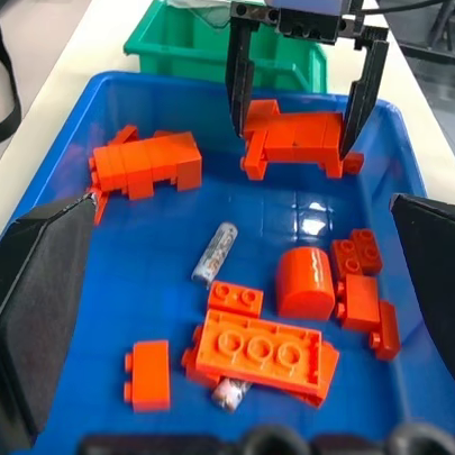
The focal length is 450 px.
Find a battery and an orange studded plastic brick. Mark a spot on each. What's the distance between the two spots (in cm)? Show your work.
Battery: pixel (205, 272), depth ~ 26.1 cm
Orange studded plastic brick: pixel (255, 351), depth ~ 22.1 cm
Offset in the image plane ~ 4.1 cm
Depth offset = 26.1 - 22.1 = 4.0 cm
Distance = sqrt(offset in the image plane**2 + depth offset**2) = sqrt(4.1**2 + 4.0**2) = 5.7 cm
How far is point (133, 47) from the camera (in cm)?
33.6
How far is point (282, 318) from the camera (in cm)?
25.5
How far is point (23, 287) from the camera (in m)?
0.064
